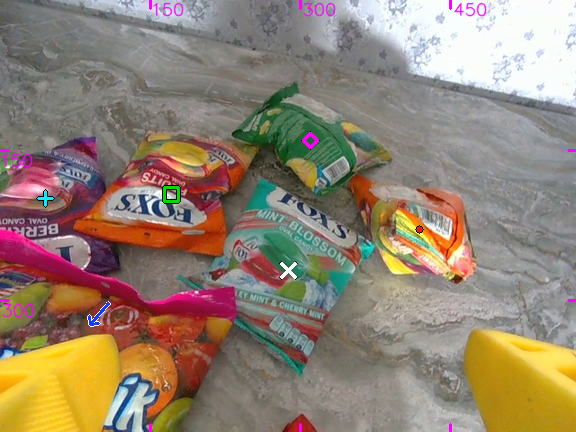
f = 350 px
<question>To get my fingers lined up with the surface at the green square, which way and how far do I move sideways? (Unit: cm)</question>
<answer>11.2 cm left</answer>
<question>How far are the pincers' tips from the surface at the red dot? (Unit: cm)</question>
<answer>19.5 cm</answer>
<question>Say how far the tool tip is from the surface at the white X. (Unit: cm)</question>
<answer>20.3 cm</answer>
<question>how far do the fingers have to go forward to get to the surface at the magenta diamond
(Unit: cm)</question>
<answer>29.4 cm</answer>
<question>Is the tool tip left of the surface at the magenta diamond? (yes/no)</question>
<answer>Yes</answer>
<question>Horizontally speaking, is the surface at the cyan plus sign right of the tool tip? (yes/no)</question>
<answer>No</answer>
